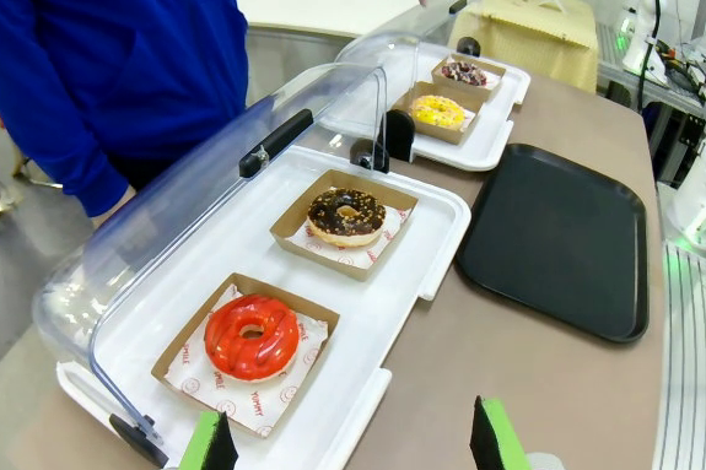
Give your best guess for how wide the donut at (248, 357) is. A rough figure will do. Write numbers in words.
four inches
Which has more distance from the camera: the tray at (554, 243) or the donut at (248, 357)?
the tray
